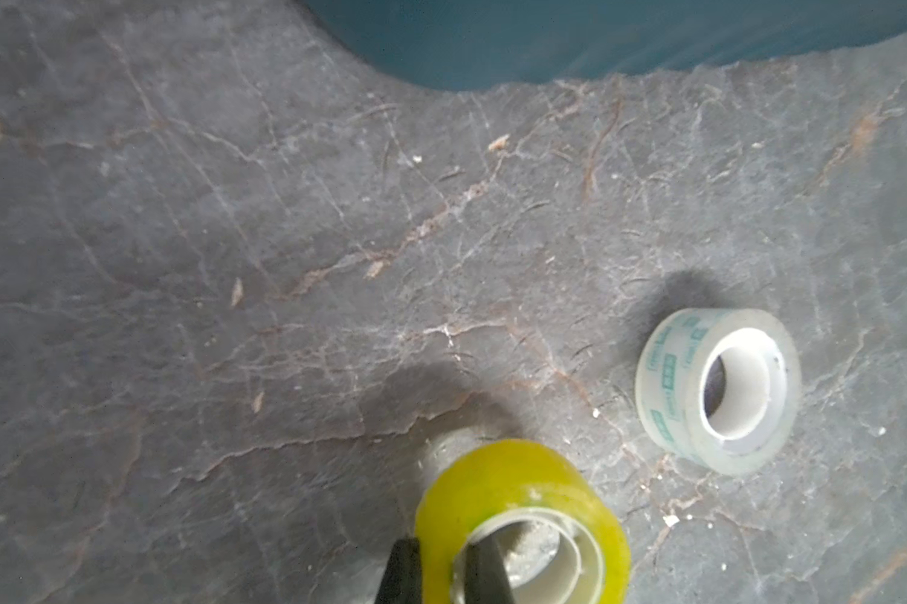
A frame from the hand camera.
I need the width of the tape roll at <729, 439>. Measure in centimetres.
approx. 5.0 cm
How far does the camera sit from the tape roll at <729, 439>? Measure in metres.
approx. 0.124 m
